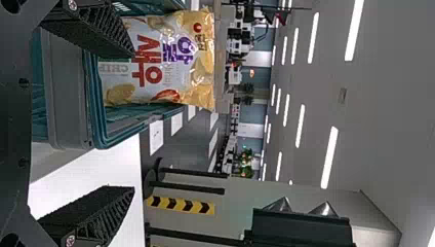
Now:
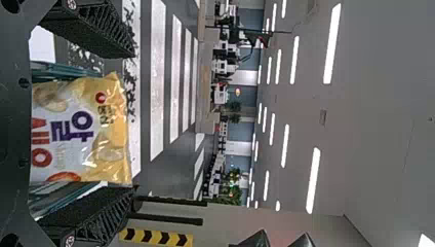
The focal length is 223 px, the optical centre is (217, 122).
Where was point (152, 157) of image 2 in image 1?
[173, 133]
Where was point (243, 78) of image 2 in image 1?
[257, 60]
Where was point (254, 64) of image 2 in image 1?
[269, 44]
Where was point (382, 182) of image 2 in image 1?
[403, 157]
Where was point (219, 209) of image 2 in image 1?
[238, 181]
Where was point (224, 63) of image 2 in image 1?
[238, 42]
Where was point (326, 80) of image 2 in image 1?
[348, 57]
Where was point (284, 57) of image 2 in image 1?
[301, 35]
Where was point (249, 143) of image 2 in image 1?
[261, 125]
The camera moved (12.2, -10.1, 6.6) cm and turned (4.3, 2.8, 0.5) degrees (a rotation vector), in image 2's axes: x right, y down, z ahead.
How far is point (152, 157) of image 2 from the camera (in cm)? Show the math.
Match in image 1: (173, 133)
Lens distortion: small
Without the rotation = (173, 133) rotated by (-4.3, -2.8, -0.5) degrees = (161, 151)
Shift in x = 161 - 152 = 9 px, too small to triangulate
Depth by eye: about 322.6 cm
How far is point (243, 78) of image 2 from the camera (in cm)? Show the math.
Match in image 1: (257, 60)
Lens distortion: small
Without the rotation = (257, 60) rotated by (-4.3, -2.8, -0.5) degrees = (245, 78)
Shift in x = 245 - 243 = 2 px, too small to triangulate
Depth by eye: about 1331.2 cm
